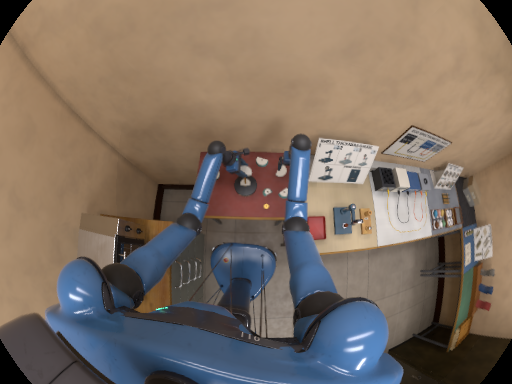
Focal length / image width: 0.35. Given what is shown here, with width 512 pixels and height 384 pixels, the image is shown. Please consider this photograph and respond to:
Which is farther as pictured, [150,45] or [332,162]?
[332,162]

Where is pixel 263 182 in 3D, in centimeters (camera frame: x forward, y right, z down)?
(107.8, 4.6, -5.8)

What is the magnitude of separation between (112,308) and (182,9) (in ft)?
2.401

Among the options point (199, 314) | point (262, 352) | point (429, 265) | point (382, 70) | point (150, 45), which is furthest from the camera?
point (429, 265)

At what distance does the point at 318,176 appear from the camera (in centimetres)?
105.3

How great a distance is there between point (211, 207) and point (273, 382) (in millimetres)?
967

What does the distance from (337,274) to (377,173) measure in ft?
3.866

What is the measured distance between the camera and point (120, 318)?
5.97 inches

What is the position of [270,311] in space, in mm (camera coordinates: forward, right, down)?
(1518, 147, 1210)

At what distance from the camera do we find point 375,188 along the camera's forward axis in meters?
1.070

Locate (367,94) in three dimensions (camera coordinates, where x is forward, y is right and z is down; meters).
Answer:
(0.596, 0.493, -0.431)

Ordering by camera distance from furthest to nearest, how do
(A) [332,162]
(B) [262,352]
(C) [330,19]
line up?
(A) [332,162] → (C) [330,19] → (B) [262,352]

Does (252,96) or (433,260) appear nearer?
(252,96)

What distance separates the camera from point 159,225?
882 millimetres

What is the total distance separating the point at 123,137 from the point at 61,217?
642 millimetres

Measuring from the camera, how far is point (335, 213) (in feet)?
3.288

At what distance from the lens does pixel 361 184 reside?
3.583 ft

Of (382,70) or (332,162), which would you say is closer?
(382,70)

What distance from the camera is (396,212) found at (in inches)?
40.71

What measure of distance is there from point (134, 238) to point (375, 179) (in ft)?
5.098

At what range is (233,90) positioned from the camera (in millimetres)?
654

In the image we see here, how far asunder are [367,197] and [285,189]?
1.962 ft

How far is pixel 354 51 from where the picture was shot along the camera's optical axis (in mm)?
416
